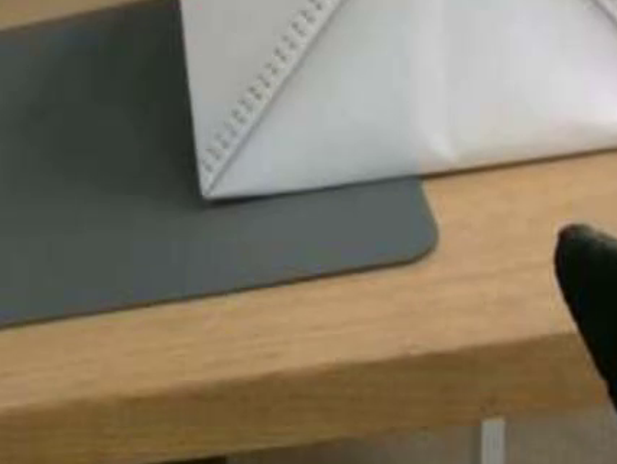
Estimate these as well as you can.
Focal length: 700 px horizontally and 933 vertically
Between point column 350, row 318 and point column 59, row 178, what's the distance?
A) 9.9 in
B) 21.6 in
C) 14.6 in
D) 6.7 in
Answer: D
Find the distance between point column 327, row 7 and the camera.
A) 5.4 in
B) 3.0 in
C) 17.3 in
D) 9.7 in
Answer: D
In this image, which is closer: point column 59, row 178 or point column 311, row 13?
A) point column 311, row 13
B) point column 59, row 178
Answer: A
